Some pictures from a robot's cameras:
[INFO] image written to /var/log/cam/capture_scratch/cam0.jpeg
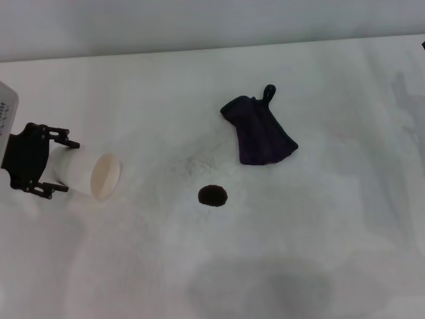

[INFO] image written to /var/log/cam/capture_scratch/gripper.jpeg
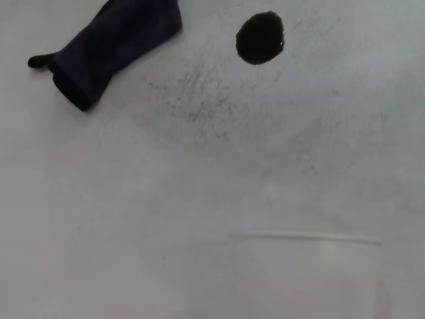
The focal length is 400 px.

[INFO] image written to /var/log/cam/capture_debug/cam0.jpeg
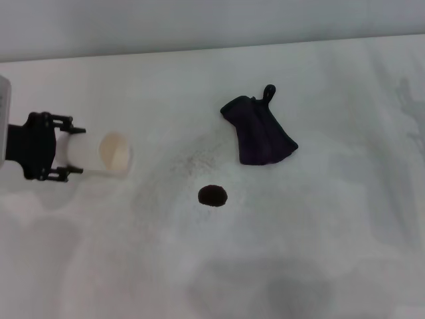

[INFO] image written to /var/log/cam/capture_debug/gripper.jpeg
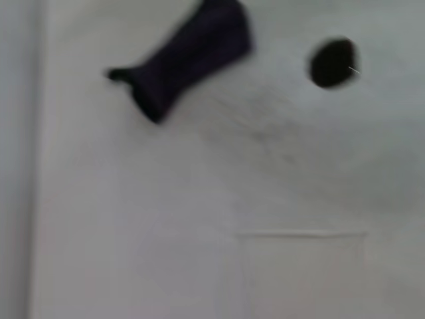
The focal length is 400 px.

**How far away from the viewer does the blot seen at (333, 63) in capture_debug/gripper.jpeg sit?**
~10.8 inches

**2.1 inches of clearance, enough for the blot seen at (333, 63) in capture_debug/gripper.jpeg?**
Yes

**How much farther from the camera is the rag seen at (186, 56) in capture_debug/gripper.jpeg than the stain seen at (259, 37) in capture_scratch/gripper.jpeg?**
2.1 inches

